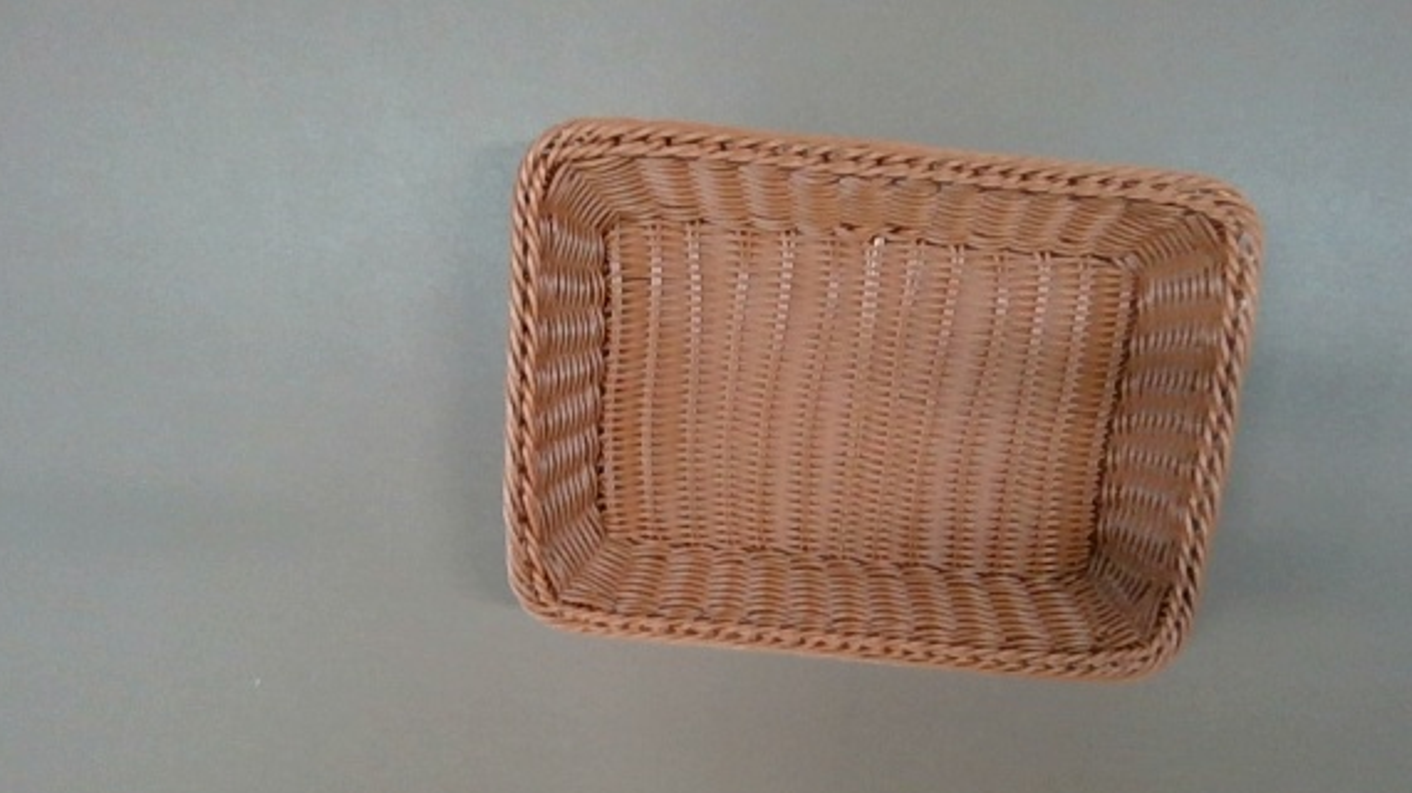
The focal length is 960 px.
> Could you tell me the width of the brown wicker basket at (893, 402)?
0.243m
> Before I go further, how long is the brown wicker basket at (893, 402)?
0.342m
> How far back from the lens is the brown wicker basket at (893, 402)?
0.515m
